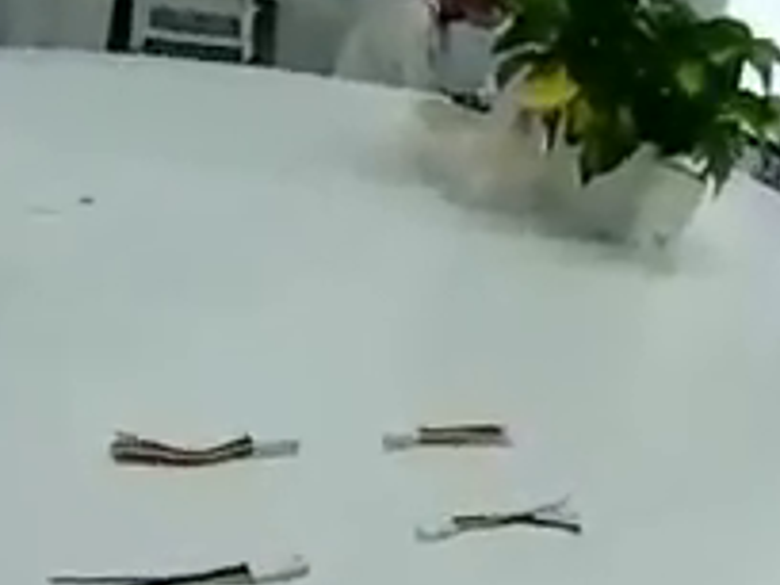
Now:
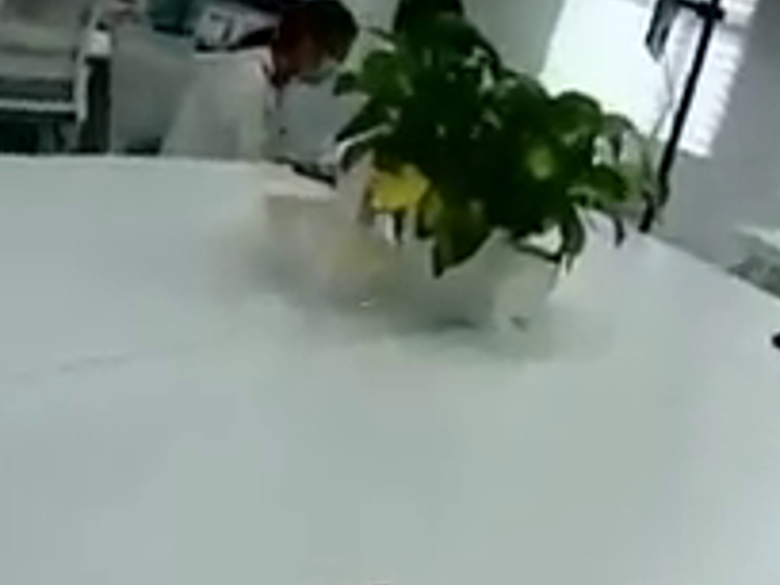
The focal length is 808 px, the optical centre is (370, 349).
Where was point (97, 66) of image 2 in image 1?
[264, 6]
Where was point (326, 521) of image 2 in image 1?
[449, 366]
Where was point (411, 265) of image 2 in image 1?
[559, 173]
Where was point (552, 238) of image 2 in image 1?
[698, 159]
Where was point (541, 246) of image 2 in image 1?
[687, 165]
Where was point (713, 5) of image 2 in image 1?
out of view
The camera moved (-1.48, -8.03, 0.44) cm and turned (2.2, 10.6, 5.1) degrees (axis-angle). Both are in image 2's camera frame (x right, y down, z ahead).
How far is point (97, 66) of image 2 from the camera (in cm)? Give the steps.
Same point in image 1: (264, 6)
Lens distortion: too large to triangulate
Depth by eye ≈ 292.2 cm
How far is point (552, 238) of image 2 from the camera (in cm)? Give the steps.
Same point in image 1: (698, 159)
Lens distortion: too large to triangulate
Depth by eye ≈ 89.2 cm
